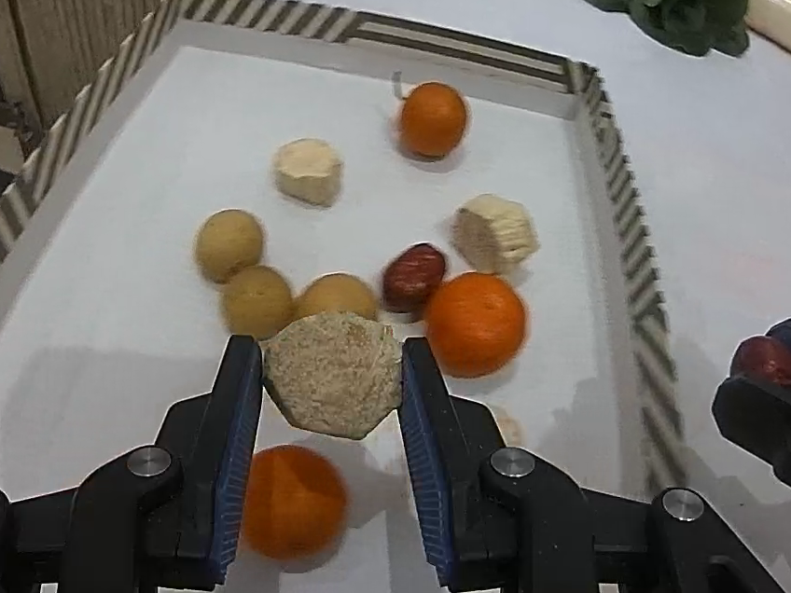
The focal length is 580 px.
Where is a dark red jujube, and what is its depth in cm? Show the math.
Position in the image: (413, 276)
Opposite edges: (390, 312), (431, 245)
Span in the image = √((431 - 390)² + (312 - 245)²) = 79 px
Real span ≈ 2.7 cm
Distance = focal length · real span / span in the image = 580 · 2.7 / 79 = 19.8 cm
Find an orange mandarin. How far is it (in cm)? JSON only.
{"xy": [292, 501], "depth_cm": 13.0}
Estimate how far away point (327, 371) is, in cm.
11.2
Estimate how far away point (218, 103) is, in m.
0.267
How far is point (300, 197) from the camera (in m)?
0.228
